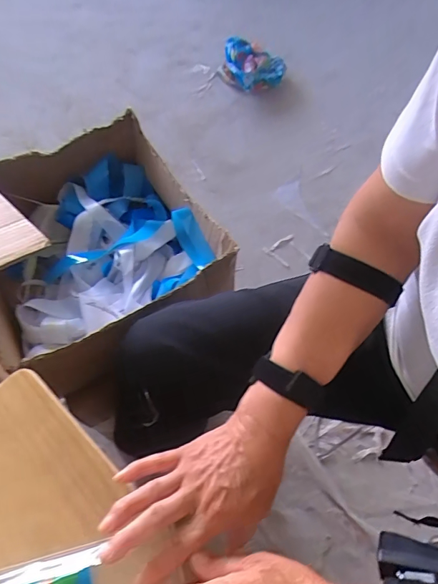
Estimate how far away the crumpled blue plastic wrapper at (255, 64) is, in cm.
144.6
